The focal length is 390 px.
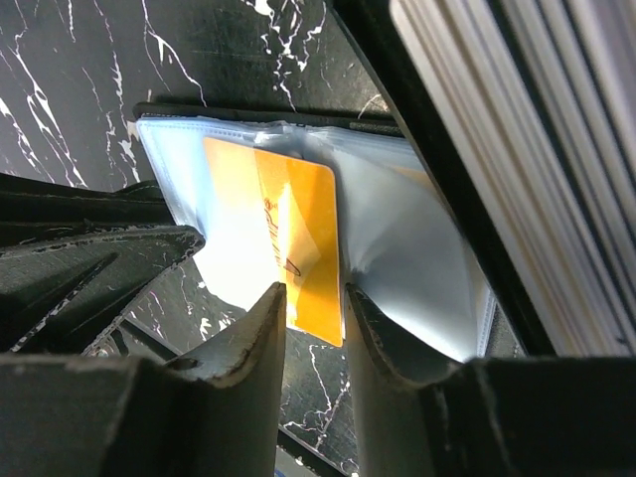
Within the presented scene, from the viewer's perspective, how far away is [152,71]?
0.149 m

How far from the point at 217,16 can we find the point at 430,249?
97 millimetres

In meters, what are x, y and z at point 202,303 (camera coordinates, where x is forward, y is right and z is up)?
(0.247, -0.076, -0.039)

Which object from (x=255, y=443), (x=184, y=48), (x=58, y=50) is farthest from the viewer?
(x=58, y=50)

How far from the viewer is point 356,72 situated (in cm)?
10.5

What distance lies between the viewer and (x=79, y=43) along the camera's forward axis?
0.537 ft

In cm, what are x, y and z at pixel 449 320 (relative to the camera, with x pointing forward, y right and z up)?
(13.0, 4.3, -2.6)

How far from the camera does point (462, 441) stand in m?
0.038

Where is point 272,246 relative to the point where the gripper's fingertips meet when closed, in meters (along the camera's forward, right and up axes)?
(0.004, -0.018, 0.018)

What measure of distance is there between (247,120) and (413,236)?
0.069 meters

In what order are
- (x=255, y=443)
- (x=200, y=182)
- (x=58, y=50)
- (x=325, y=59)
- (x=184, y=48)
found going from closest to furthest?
(x=255, y=443), (x=325, y=59), (x=184, y=48), (x=200, y=182), (x=58, y=50)

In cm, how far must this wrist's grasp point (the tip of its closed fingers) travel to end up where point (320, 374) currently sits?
8.5

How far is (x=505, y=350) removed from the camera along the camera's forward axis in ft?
0.428

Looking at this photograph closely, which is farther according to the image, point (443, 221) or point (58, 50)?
point (58, 50)

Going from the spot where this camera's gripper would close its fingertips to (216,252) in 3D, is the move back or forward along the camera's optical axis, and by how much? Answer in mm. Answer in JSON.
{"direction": "forward", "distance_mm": 30}

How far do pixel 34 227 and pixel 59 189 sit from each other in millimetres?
28

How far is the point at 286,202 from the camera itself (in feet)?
0.441

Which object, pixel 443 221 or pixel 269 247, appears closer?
pixel 443 221

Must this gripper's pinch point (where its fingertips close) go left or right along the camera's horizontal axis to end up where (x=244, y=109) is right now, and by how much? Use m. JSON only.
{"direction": "left", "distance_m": 0.025}

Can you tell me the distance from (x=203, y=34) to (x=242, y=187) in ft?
0.169

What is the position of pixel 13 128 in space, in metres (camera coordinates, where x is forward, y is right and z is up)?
(0.252, -0.202, 0.075)

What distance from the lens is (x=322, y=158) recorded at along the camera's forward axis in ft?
0.393

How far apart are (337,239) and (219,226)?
58 millimetres

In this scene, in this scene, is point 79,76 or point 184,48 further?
point 79,76

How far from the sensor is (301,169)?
12.2 cm

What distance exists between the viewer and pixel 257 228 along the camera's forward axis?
0.497ft

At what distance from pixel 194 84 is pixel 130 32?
1.27 inches
